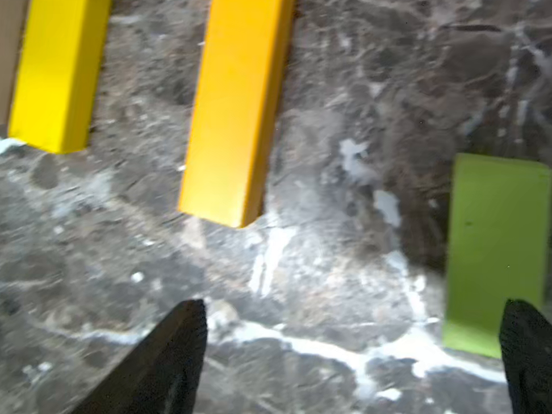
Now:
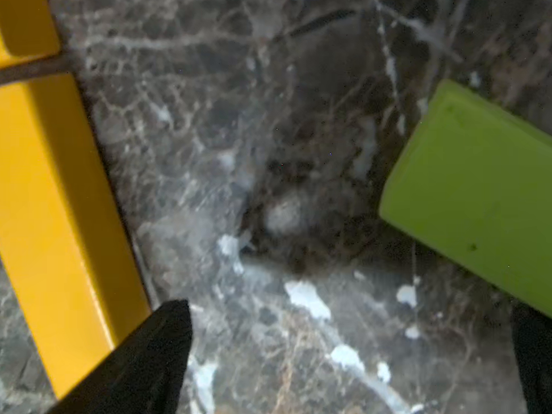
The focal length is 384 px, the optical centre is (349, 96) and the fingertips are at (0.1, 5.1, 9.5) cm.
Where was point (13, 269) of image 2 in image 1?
[203, 97]
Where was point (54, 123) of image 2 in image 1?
[283, 17]
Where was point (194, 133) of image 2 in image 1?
[360, 62]
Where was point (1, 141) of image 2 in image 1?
[247, 11]
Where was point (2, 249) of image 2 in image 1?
[201, 86]
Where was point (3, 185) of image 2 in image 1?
[230, 39]
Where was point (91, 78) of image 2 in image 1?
[307, 1]
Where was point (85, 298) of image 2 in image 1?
[243, 150]
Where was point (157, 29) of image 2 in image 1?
out of view
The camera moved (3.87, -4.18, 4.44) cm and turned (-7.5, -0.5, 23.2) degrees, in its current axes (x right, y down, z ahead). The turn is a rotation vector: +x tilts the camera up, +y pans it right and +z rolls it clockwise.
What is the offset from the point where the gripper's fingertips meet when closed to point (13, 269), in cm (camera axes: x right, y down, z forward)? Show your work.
Same point in image 1: (203, 97)
Lens distortion: small
With the camera's turn undone = (203, 97) rotated by (7.5, 0.5, -23.2) degrees = (209, 105)
Shift in x = 209 - 13 = 196 px
Pixels from centre = 209 - 349 = -140 px
Depth = (focal length · move right - pixels from centre · move ahead) / shift = (384 · 3.87 - (-140) · 4.44) / 196 = (1486.08 - (-621.6)) / 196 = 2107.68 / 196 = 10.8 cm
Right of the camera ≈ -9.5 cm
Down from the camera ≈ 4.5 cm
Offset = (right, down, depth) - fingertips = (-9.5, 4.5, 10.8) - (0.1, 5.1, 9.5) = (-9.6, -0.6, 1.3) cm
Is that point where the fingertips would close? no
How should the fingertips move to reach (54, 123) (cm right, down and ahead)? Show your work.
Same point in image 1: (283, 17)
Lens distortion: small
With the camera's turn undone = (283, 17) rotated by (7.5, 0.5, -23.2) degrees = (248, -2)
Shift in x = 248 - 54 = 194 px
Pixels from centre = 248 - 349 = -101 px
Depth = (focal length · move right - pixels from centre · move ahead) / shift = (384 · 3.87 - (-101) · 4.44) / 194 = (1486.08 - (-448.44)) / 194 = 1934.52 / 194 = 10.0 cm
Right of the camera = (x - centre x) · depth / focal length = (54 - 349) · 10.0 / 384 = -7.7 cm
Down from the camera = (y - centre y) · depth / focal length = (123 - 96) · 10.0 / 384 = 0.7 cm
Offset = (right, down, depth) - fingertips = (-7.7, 0.7, 10.0) - (0.1, 5.1, 9.5) = (-7.8, -4.4, 0.5) cm
Is that point where the fingertips would close? no
